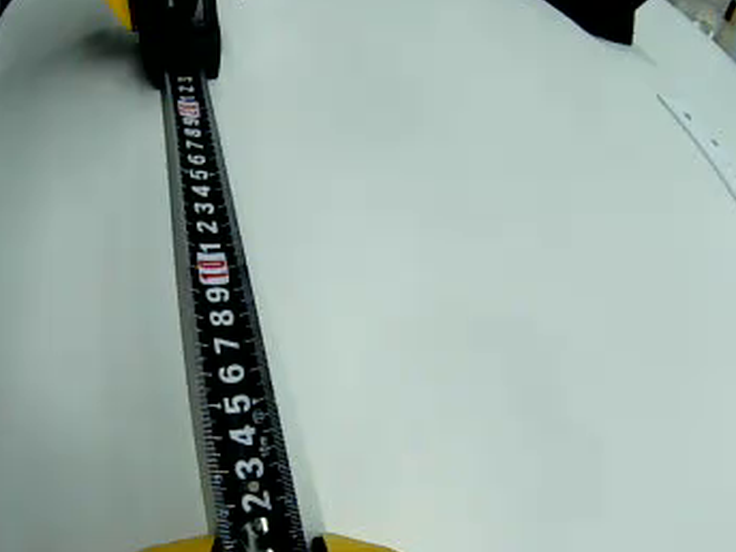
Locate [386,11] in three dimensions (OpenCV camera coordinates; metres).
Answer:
(0.023, -0.196, 0.299)

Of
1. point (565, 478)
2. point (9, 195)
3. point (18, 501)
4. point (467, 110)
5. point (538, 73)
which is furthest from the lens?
point (538, 73)

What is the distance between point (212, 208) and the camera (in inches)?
6.65

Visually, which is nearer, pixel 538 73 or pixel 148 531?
pixel 148 531

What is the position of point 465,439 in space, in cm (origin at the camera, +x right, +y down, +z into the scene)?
(3.3, 5.2, 13.8)

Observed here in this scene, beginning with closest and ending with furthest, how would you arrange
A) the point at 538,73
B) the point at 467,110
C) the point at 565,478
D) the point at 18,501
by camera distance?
the point at 18,501
the point at 565,478
the point at 467,110
the point at 538,73

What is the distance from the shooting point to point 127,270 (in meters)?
0.15

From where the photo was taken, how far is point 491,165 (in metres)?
0.20

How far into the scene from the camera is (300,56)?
246mm

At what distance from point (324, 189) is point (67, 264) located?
10.7 cm

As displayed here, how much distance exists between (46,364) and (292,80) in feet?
0.61

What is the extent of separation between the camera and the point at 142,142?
0.19 m

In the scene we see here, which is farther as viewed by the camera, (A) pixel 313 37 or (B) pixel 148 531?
(A) pixel 313 37

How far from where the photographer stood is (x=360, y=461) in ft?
0.42

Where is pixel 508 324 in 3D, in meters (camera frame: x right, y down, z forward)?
(0.052, 0.017, 0.162)

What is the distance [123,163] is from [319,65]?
12.5 centimetres

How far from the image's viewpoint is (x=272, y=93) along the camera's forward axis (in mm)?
220

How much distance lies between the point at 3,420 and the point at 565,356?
20.5 centimetres

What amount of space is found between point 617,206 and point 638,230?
0.02 meters

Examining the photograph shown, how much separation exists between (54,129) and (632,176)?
317 millimetres

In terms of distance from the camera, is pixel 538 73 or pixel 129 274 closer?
pixel 129 274

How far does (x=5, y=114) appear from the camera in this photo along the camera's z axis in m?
0.20

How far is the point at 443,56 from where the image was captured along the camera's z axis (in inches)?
10.46
